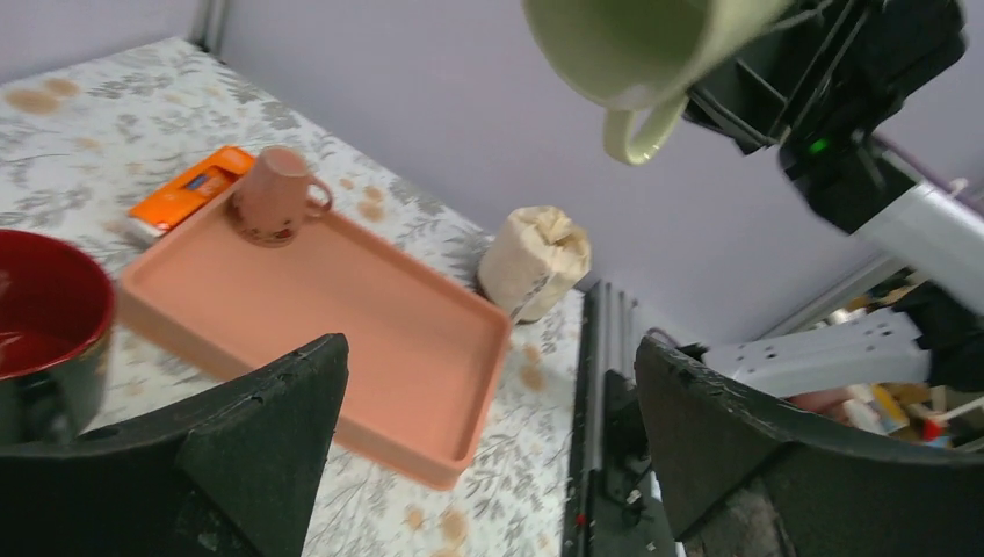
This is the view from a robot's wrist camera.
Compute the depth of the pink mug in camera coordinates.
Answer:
47.7 cm
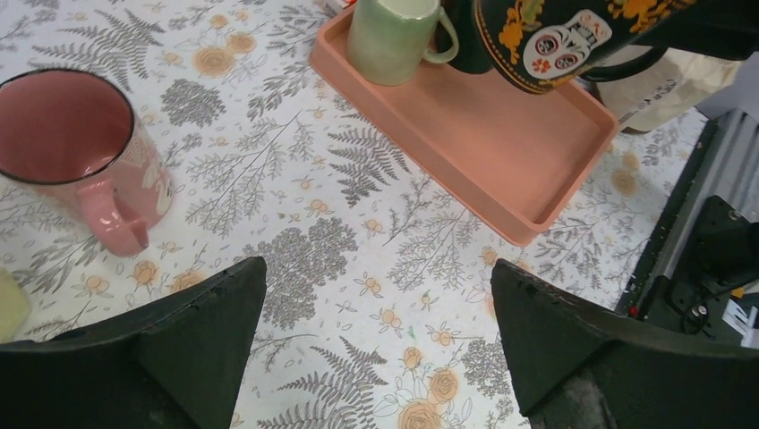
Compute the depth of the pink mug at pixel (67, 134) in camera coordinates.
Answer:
28.7 cm
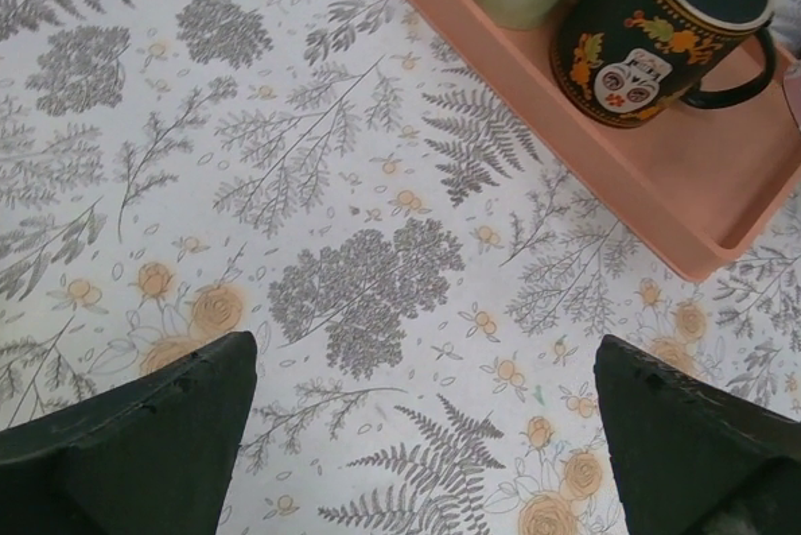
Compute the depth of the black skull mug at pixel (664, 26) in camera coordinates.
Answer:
35.2 cm
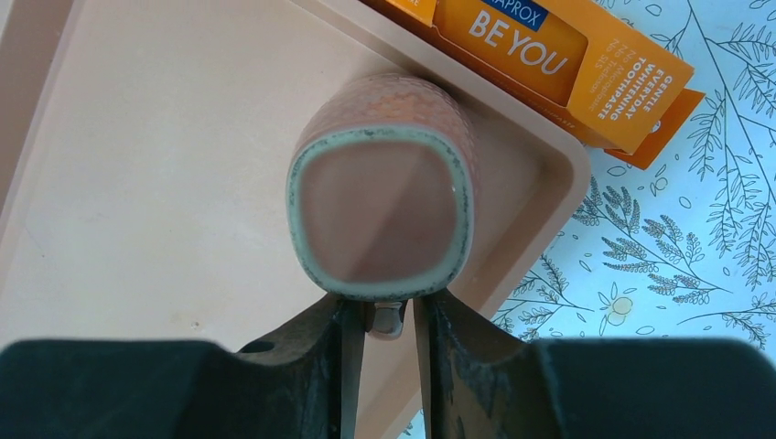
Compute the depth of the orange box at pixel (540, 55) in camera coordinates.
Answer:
15.4 cm
